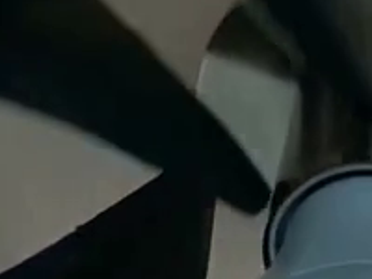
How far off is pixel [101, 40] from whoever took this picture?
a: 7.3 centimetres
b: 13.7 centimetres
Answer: b
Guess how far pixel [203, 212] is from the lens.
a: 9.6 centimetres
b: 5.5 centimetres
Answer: a
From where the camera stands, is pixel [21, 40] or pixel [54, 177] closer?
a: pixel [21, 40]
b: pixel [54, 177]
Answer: a
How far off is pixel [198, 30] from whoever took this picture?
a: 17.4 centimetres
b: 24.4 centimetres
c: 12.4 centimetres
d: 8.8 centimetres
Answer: b
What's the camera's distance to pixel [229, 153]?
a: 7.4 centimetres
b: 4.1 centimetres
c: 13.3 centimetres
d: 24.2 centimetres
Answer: c
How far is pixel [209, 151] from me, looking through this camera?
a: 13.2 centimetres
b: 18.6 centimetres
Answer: a
